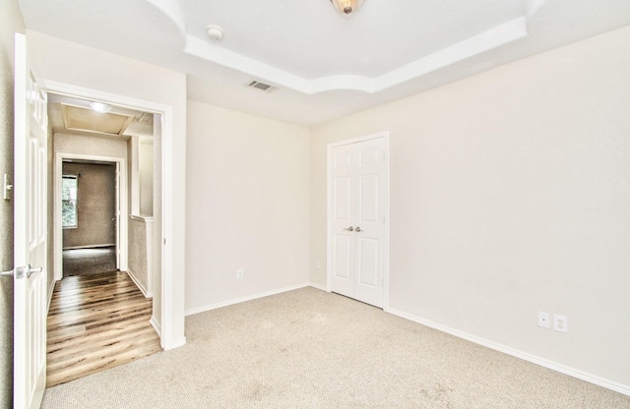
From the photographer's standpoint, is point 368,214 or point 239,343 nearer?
point 239,343

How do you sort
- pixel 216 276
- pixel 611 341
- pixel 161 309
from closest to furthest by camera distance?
pixel 611 341 < pixel 161 309 < pixel 216 276

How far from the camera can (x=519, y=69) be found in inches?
97.0

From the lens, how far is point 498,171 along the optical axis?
102 inches

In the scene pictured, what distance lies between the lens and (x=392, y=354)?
250 cm

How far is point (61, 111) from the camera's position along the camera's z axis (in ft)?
12.1

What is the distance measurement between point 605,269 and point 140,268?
17.2 ft

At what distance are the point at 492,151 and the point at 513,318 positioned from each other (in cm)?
144

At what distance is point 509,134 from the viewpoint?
8.29 feet

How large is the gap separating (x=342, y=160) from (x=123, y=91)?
2582 mm

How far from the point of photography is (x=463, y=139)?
2.83m

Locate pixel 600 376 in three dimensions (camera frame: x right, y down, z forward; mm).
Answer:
(2023, 1215, 2092)

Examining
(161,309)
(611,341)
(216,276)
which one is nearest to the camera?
(611,341)

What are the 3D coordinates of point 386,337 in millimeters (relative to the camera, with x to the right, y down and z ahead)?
(678, 1267, 2809)

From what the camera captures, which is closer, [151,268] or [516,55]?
[516,55]

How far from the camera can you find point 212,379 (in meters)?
2.15

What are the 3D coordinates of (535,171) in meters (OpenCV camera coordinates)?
(1.78, -0.27, 2.38)

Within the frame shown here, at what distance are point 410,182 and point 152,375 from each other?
115 inches

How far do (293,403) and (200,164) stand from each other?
2697mm

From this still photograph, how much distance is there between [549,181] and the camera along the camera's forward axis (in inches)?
91.2

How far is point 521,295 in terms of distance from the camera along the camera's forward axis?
246cm

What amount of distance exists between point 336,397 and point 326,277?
2.36 meters

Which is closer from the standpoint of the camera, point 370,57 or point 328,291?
point 370,57
